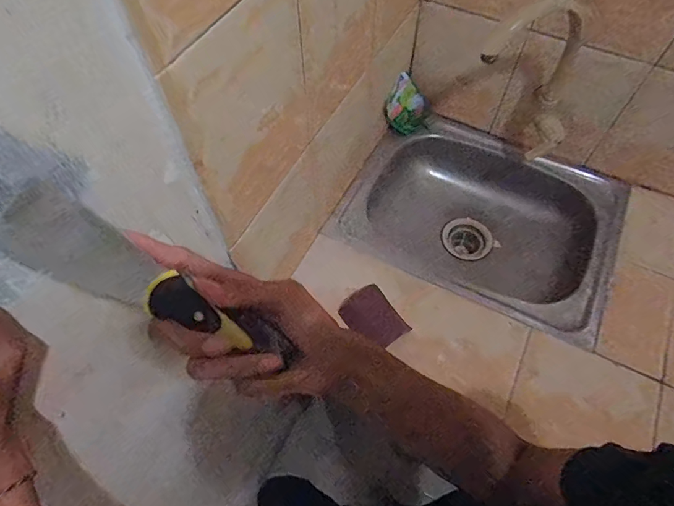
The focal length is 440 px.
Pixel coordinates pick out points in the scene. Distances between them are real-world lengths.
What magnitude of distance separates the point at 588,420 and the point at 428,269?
1.077 feet

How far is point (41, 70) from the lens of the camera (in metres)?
0.26

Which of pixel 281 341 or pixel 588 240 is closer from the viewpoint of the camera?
pixel 281 341

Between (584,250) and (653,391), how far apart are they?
272 mm

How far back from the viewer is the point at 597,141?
88.0cm

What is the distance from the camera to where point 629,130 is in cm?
82.8

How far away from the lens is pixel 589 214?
839mm

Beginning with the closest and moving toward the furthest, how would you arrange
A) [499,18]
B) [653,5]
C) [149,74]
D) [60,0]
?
[60,0] < [149,74] < [653,5] < [499,18]

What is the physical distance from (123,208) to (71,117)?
0.310ft

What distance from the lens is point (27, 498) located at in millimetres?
293

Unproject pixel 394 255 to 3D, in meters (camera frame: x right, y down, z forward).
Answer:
(0.105, 0.005, 0.799)

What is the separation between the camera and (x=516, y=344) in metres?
0.71

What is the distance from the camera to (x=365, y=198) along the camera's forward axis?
0.88 meters

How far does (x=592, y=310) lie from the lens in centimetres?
73.4

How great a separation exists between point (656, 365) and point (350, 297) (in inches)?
18.96

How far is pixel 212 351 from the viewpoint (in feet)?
0.92

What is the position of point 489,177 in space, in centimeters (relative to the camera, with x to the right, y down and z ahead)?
(33.1, -16.5, 95.9)

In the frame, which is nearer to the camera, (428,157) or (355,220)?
(355,220)

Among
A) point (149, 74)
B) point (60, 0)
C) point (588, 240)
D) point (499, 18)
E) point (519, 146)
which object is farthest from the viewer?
point (519, 146)

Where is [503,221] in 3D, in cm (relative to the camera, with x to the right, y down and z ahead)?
(35.7, -6.8, 94.5)

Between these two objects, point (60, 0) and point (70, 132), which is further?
point (70, 132)

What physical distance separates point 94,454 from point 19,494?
1.15m

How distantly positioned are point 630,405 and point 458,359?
0.25m
